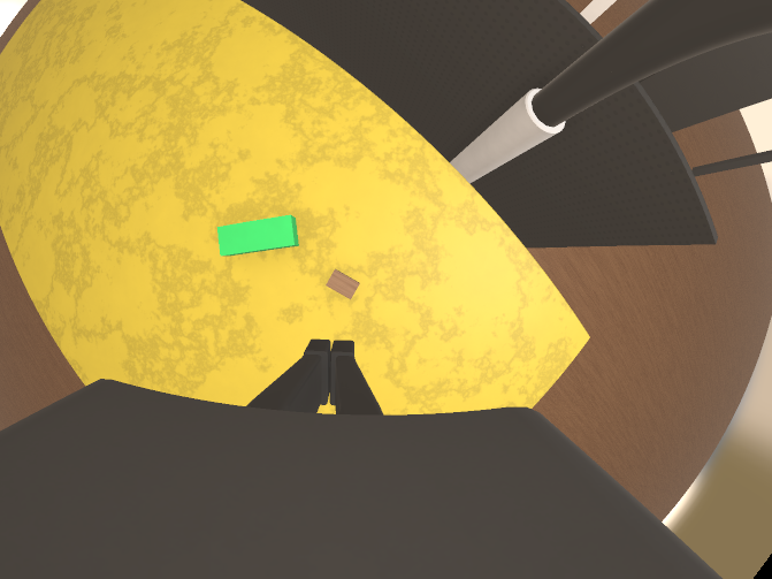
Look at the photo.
What's the distance between the gripper's fingertips and the block at (258, 236) (metres)? Round it. -> about 0.31 m
In the camera on the hand, the block at (343, 283) is how much up or down from the gripper center line (metres)? Round it. -> 0.01 m up
Where's the surface at (442, 304) relative to the claw, left or right? -> right
which way to nudge the arm for the surface at (224, 381), left or right -> left
State the distance between the gripper fingertips and the surface at (245, 190). Measure in metres. Round it. -> about 0.38 m
How far ahead of the fingertips is the block at (343, 283), measured along the gripper's pointing direction (metres)? Round it. -> about 0.29 m
How far to go forward till I'm level with the surface at (224, 381) (metres)? Round it. -> about 0.30 m
